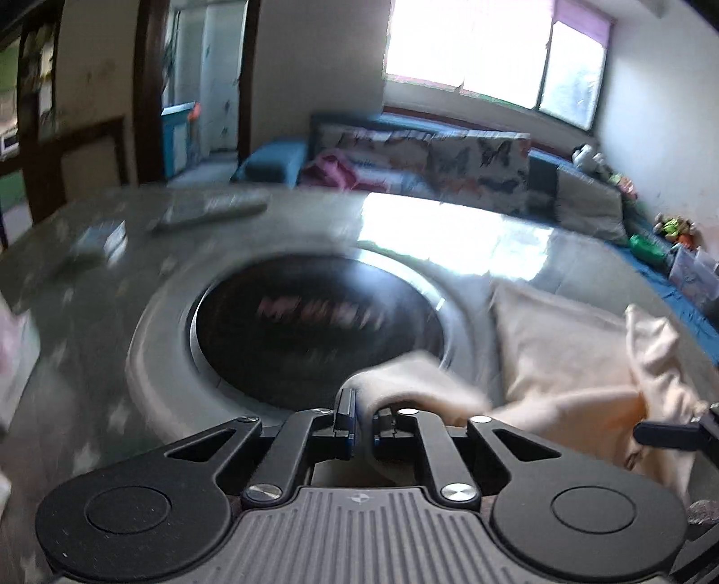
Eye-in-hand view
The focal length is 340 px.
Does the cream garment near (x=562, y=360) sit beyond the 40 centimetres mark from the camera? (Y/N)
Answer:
N.
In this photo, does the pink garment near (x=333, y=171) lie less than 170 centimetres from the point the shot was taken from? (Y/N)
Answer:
Y.
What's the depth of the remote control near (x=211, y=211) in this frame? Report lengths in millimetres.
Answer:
Approximately 419 millimetres.
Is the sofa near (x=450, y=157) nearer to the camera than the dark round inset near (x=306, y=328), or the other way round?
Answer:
The nearer one is the dark round inset.
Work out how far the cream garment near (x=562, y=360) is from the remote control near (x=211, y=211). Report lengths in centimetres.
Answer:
It comes to 46.2 centimetres.
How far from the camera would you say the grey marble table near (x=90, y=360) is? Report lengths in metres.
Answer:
Roughly 0.206 metres.
